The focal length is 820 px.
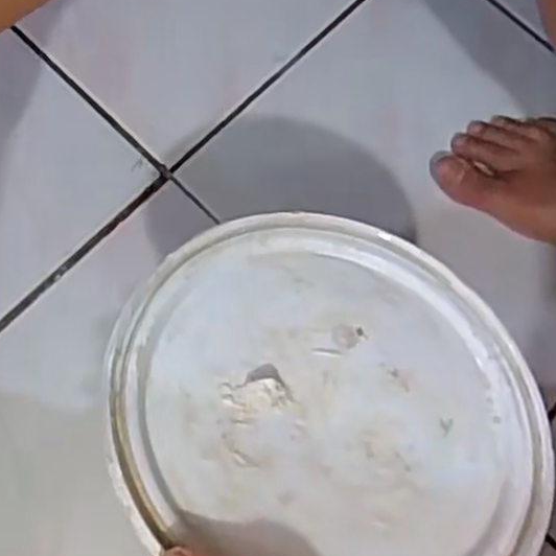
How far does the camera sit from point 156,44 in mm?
738

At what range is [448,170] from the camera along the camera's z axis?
0.622m

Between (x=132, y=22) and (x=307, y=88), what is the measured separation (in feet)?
0.635

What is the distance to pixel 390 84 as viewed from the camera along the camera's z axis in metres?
0.659

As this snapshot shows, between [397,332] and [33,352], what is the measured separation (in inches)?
10.77

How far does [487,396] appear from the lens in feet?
1.227

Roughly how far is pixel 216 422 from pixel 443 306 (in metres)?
0.118

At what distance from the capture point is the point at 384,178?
2.085ft

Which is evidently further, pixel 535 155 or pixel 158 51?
pixel 158 51

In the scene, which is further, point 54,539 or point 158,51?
point 158,51

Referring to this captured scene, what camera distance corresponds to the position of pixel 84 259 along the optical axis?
1.858 feet

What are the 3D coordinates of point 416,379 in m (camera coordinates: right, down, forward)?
(0.057, 0.042, 0.371)

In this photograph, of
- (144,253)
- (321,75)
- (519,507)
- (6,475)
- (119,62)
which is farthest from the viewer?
(119,62)

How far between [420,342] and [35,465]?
28.1 cm

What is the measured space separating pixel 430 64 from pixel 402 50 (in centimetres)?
2.4

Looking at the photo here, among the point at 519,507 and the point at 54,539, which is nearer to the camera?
the point at 519,507

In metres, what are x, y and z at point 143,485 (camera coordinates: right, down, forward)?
(-0.052, 0.078, 0.321)

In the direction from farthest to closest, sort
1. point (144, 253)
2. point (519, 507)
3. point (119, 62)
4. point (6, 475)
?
point (119, 62)
point (144, 253)
point (6, 475)
point (519, 507)

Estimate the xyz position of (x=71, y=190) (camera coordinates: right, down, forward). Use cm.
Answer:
(-14.9, -6.3, 57.7)

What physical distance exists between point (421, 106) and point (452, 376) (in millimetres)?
340

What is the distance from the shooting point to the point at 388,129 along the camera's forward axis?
64.7cm

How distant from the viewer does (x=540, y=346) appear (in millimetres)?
626

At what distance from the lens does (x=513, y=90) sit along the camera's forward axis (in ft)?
2.216
